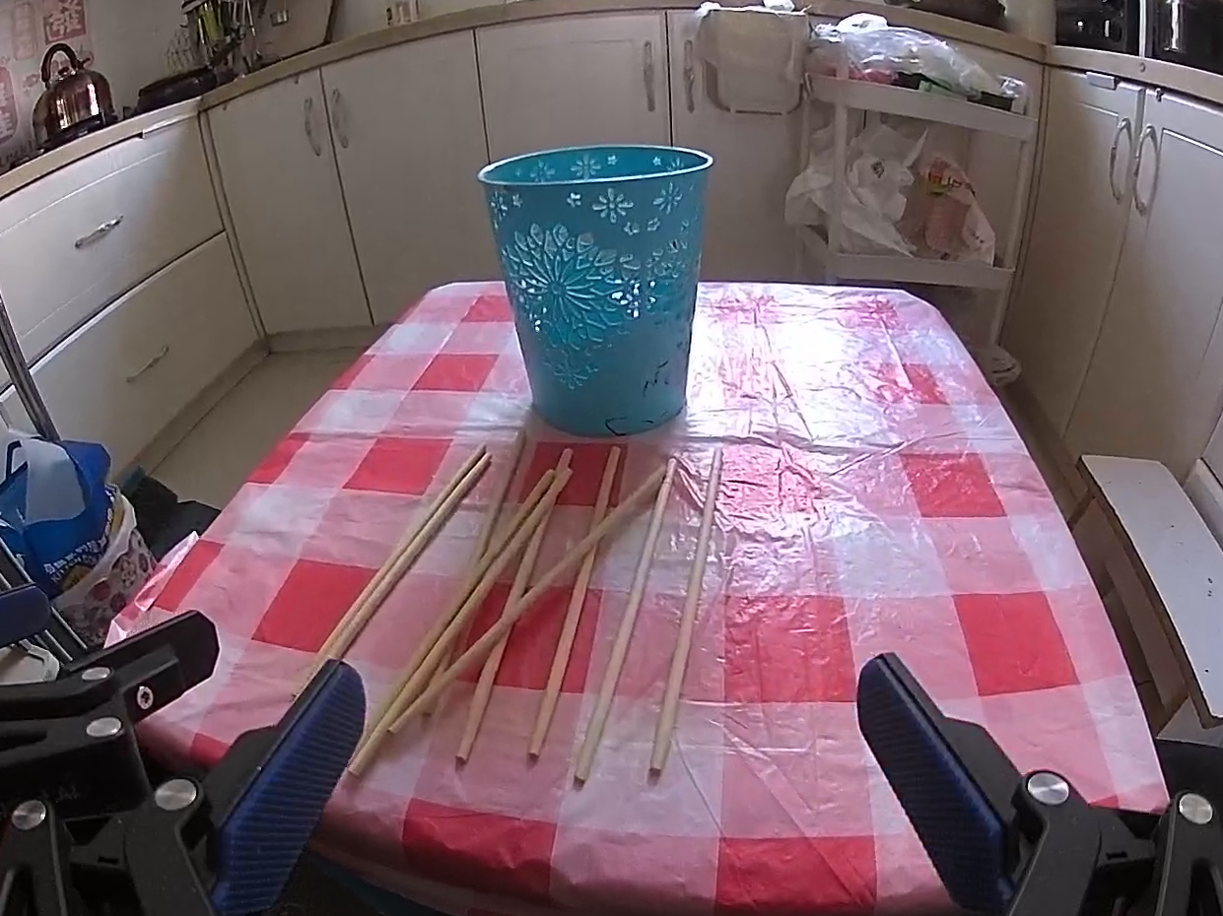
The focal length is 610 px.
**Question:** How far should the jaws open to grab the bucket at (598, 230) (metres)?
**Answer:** 0.106 metres

